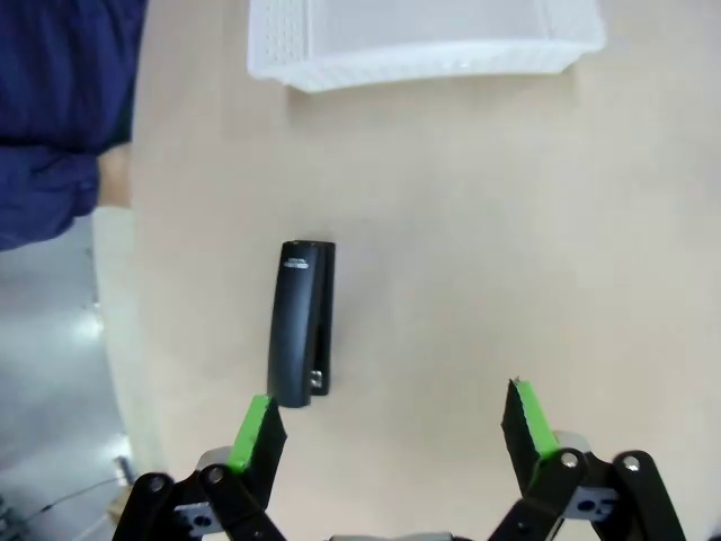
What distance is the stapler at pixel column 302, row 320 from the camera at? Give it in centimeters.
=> 26.6 cm
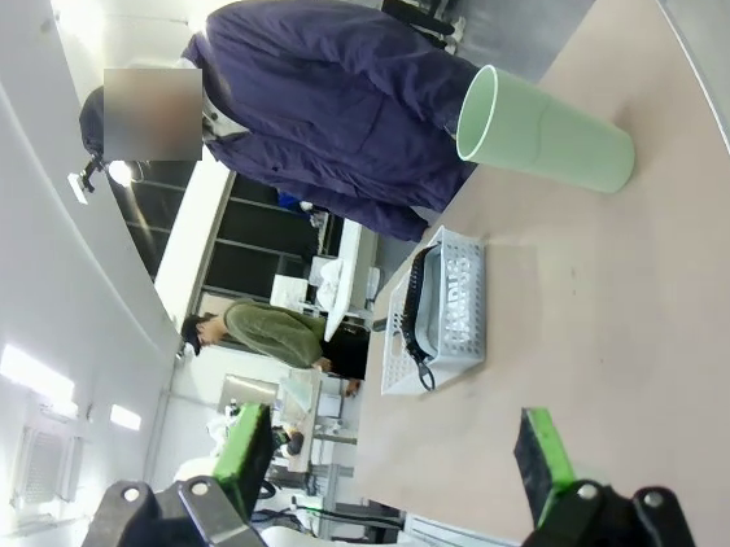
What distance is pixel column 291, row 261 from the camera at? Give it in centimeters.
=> 551.4 cm
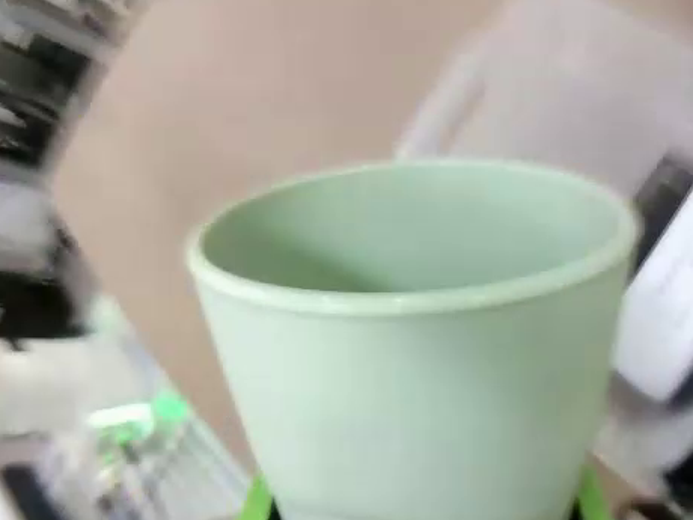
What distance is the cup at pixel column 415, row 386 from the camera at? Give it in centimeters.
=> 6.6 cm
